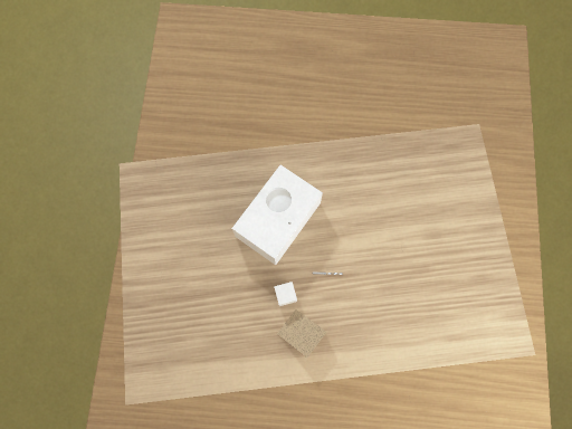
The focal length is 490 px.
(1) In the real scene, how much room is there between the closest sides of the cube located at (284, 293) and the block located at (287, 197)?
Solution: 0.038 metres
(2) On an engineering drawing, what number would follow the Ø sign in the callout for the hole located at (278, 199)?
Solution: 0.043 metres
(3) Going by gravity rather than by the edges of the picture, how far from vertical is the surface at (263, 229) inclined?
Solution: 90 degrees
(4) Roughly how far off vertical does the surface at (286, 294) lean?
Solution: 90 degrees
